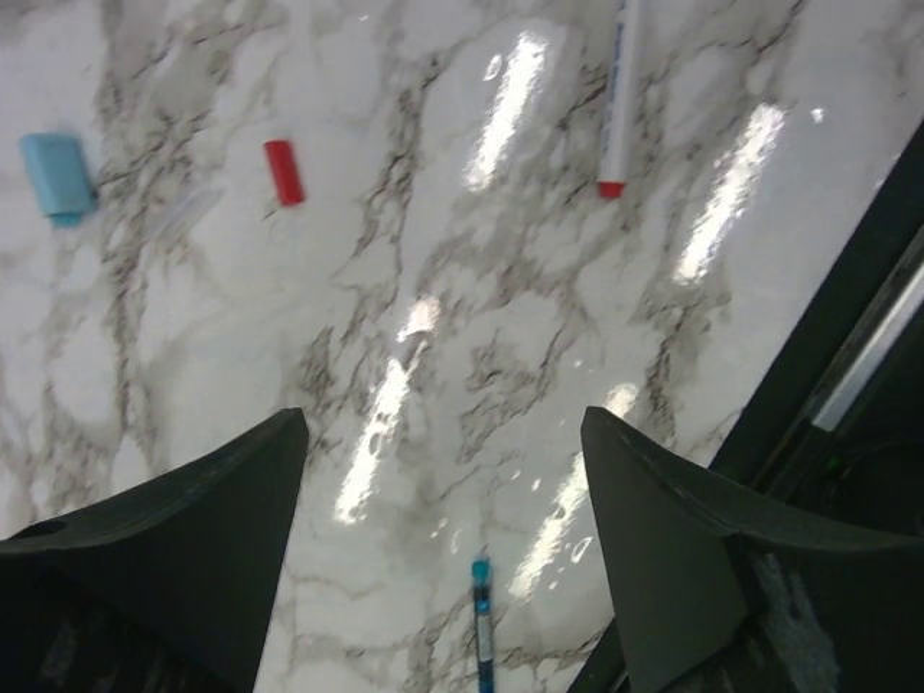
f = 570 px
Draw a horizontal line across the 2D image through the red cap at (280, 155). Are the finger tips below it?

Yes

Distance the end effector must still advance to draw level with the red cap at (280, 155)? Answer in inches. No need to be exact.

7 in

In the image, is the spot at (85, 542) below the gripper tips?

Yes

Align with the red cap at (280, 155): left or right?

Left

